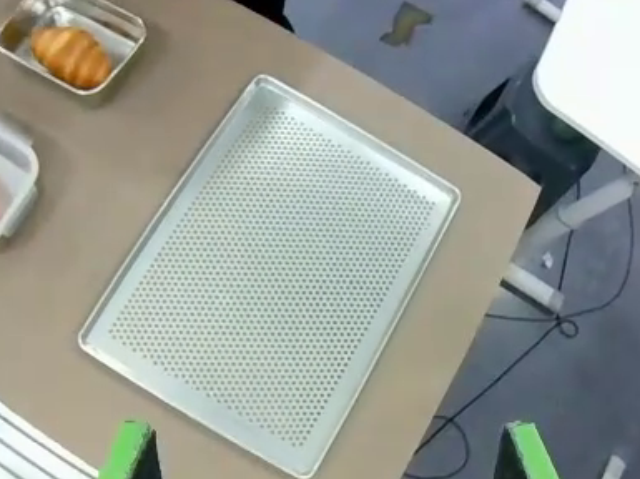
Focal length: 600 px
Prompt: Judging by the image, how wide do you think the silver perforated metal tray at pixel <251, 306> is?
Response: Approximately 0.308 m

Prompt: Say the depth of the croissant at pixel <64, 49>.
Response: Approximately 0.665 m

